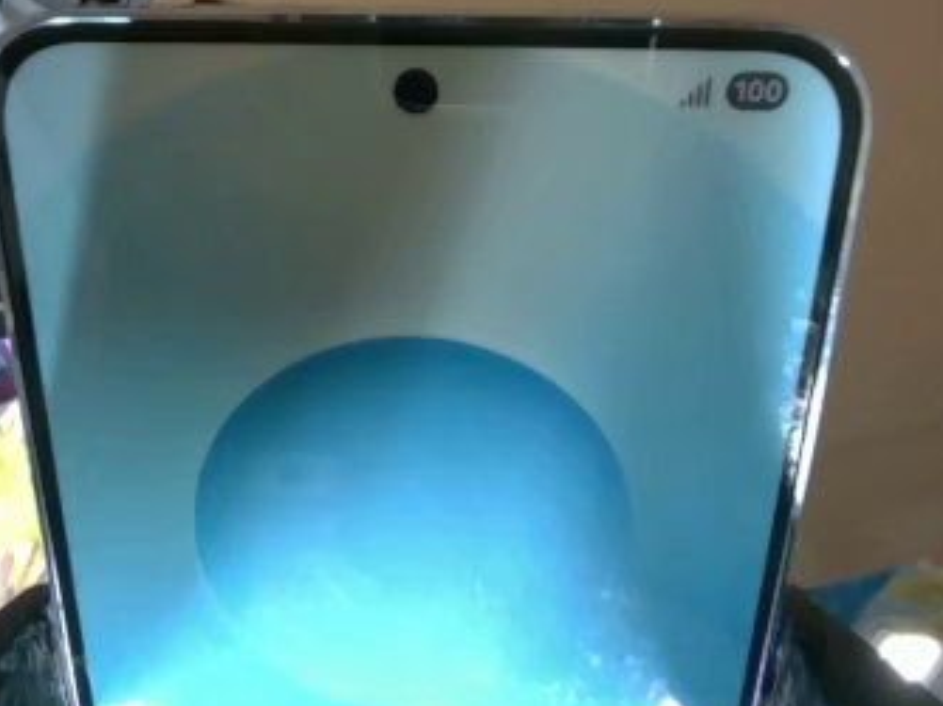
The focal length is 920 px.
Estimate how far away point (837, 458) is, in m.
0.88
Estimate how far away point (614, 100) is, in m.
0.07
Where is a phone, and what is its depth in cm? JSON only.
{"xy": [424, 258], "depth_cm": 7.6}
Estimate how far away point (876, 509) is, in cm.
88.8
